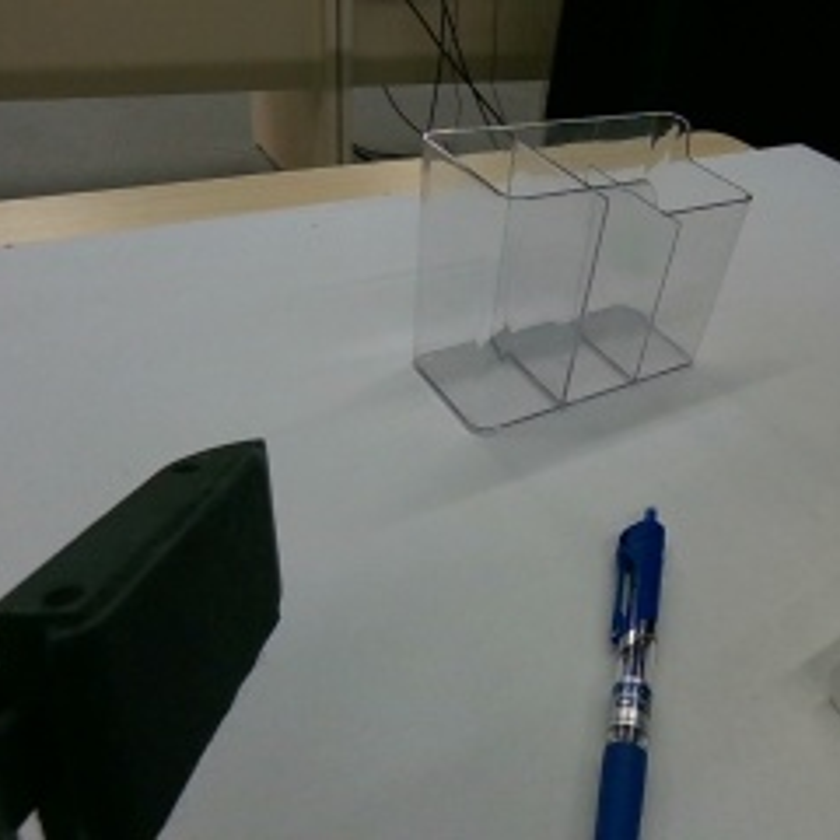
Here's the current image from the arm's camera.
Where, left or right, would the organiser at pixel (575, 264) be in a top-bottom flipped copy of the picture?
Answer:
right
Is more or less of the pen at pixel (631, 673) found on the photo's right half than on its left half?
Answer:
more
